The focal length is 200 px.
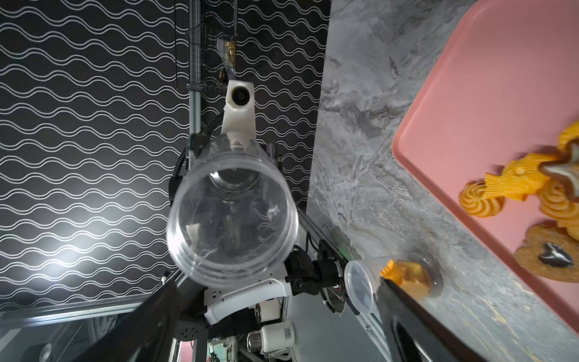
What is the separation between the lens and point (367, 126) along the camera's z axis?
17.56 inches

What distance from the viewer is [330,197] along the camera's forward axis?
1.929 ft

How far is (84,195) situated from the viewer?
579 mm

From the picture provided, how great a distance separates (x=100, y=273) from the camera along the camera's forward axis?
25.15 inches

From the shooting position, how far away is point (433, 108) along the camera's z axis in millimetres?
306

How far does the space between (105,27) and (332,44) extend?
0.60 metres

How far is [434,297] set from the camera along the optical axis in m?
0.31

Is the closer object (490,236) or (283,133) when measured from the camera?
(490,236)

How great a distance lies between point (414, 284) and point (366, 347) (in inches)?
9.60

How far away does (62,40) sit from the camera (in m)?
0.49

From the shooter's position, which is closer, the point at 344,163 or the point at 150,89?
the point at 344,163

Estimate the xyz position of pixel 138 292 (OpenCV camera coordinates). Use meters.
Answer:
(-0.483, 0.365, 0.687)

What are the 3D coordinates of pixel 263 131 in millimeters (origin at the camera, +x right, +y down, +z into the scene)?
(-59, -148, 704)

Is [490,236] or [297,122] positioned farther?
[297,122]

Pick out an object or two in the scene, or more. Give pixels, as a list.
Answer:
- jar (231, 216)
- cookies (558, 203)

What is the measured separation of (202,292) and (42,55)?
25.79 inches

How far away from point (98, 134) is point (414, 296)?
794mm

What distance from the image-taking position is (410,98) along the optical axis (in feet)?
1.14
